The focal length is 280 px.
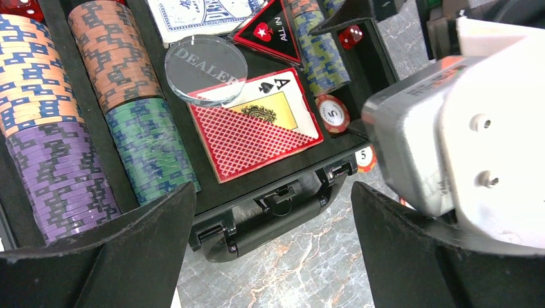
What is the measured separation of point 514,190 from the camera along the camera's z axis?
0.263ft

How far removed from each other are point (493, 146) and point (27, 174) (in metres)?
0.211

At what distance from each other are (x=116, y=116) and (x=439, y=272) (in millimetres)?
182

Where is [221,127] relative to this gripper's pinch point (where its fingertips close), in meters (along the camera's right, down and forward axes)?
(-0.037, -0.038, 0.048)

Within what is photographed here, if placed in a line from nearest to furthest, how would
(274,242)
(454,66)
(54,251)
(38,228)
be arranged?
1. (54,251)
2. (454,66)
3. (38,228)
4. (274,242)

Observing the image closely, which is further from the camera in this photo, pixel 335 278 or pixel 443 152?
pixel 335 278

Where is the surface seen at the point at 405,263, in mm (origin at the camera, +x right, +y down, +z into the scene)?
(41, 35, 89)

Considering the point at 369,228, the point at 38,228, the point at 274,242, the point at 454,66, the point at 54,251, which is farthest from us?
the point at 274,242

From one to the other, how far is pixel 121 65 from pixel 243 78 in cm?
7.8

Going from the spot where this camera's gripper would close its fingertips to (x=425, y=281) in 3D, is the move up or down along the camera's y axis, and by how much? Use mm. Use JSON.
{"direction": "down", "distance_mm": 17}

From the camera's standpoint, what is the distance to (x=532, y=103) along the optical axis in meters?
0.073

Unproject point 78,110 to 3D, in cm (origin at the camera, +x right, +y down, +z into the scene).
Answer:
(-12.4, -2.8, 17.3)

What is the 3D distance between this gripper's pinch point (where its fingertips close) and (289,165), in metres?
0.073

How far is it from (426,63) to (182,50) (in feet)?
1.110

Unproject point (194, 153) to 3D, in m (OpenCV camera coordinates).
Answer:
(-0.058, -0.001, 0.196)

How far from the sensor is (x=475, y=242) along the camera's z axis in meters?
0.071

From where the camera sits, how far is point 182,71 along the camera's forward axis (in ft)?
0.624

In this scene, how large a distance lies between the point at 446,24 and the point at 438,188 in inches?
2.93

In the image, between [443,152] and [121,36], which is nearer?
[443,152]

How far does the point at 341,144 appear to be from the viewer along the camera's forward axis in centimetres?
24.2

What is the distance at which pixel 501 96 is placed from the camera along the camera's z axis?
2.82 inches

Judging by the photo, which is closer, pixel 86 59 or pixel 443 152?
pixel 443 152

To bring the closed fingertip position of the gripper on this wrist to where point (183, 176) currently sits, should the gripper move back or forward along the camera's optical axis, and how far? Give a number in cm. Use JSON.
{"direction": "forward", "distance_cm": 3.0}

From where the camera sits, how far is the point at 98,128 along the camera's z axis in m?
0.178

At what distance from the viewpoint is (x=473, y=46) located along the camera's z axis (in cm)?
10.3

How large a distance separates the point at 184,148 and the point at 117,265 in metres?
0.120

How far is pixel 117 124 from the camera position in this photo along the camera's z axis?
6.77 inches
